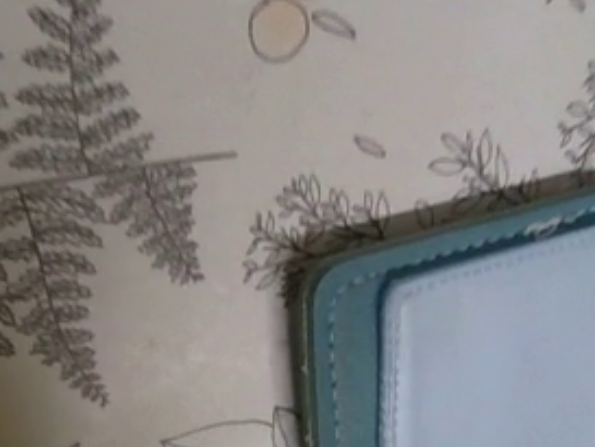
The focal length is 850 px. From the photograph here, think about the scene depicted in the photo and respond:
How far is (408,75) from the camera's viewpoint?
12.1 centimetres

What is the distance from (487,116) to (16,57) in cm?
7.0

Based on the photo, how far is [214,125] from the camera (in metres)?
0.105

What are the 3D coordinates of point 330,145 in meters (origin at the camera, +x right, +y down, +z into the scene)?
(0.004, -0.010, 0.115)

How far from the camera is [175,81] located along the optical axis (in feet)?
0.331

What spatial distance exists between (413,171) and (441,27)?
0.020 meters

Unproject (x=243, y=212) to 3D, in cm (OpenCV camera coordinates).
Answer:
(-0.7, -0.1, 10.9)

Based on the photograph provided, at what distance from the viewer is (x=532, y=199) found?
0.459 ft

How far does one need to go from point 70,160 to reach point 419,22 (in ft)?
0.171

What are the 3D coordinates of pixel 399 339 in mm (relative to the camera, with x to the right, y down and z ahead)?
(14, 16, 120)

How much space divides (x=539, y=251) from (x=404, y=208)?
0.86 inches

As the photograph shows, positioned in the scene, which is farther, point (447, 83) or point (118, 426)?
point (447, 83)

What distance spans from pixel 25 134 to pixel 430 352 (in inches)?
2.52

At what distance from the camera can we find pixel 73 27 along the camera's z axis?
9.3cm

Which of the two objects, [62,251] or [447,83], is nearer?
[62,251]

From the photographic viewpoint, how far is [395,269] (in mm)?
119

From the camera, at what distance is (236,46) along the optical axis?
0.344ft

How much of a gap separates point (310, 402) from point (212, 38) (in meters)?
0.050

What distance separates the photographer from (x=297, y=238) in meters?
0.115

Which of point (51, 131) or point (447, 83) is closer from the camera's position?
point (51, 131)

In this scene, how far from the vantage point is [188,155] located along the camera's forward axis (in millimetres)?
104
